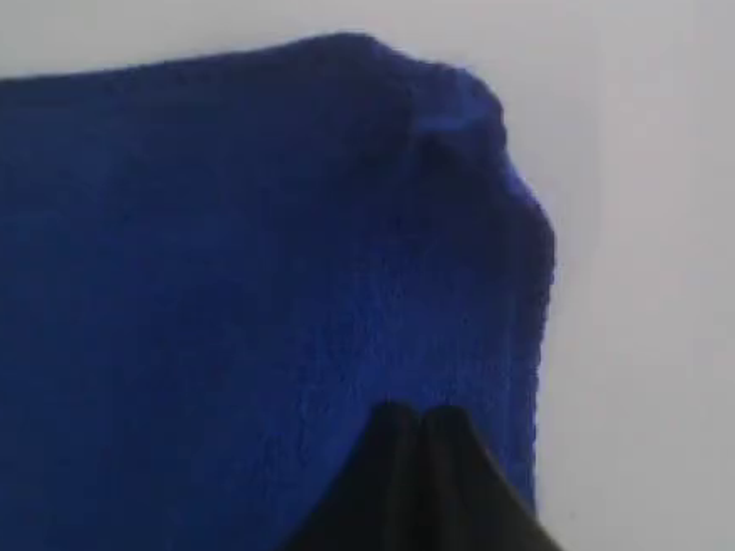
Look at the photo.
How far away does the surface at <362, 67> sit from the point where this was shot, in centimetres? The surface at <362, 67> sits about 15.9 centimetres away.
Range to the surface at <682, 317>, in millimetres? 162 millimetres.
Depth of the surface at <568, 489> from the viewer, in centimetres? 16.1 centimetres, roughly.
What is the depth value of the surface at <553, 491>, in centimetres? The surface at <553, 491> sits about 16.1 centimetres away.
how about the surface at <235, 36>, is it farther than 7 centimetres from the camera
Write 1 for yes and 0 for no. 1
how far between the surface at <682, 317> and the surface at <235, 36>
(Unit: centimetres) approx 10.4 centimetres
